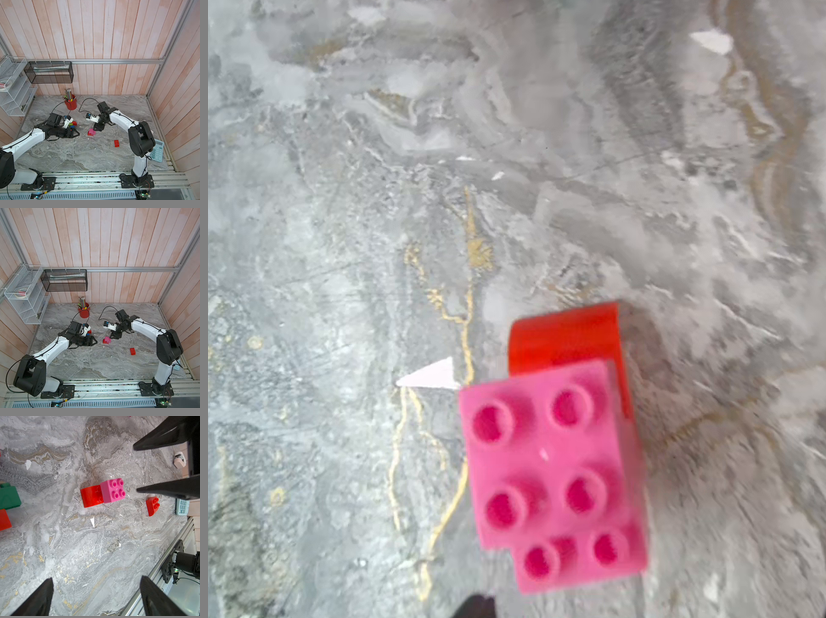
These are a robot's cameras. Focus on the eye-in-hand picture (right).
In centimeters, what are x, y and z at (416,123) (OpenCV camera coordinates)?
(-2.9, -5.5, 19.6)

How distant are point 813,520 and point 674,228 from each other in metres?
0.094

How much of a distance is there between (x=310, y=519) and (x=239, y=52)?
0.142m

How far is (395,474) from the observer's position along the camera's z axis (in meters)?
0.192

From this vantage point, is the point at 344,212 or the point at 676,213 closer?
the point at 676,213

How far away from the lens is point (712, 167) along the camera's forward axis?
16.9 centimetres

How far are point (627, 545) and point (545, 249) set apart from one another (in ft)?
0.301

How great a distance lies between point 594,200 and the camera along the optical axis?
179 millimetres

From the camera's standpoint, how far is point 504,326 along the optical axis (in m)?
0.185

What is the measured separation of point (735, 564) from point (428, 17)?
0.188 metres

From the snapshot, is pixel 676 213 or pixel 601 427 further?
pixel 676 213

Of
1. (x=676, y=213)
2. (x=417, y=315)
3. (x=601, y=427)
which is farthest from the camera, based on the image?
(x=417, y=315)

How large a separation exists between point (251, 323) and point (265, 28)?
9.0cm

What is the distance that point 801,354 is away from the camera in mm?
159

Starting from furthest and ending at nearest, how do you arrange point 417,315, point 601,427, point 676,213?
point 417,315 → point 676,213 → point 601,427

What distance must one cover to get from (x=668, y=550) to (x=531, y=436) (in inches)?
3.03

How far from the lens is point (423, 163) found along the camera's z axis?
19.5 cm

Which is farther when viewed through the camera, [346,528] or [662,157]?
[346,528]

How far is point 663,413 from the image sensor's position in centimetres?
17.0

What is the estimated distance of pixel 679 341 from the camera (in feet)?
0.556

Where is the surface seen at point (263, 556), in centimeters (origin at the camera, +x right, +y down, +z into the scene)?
(-7.3, 7.1, 20.3)

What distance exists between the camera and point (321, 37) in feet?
0.678

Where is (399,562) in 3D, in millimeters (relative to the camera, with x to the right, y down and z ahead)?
(-33, 72, 191)
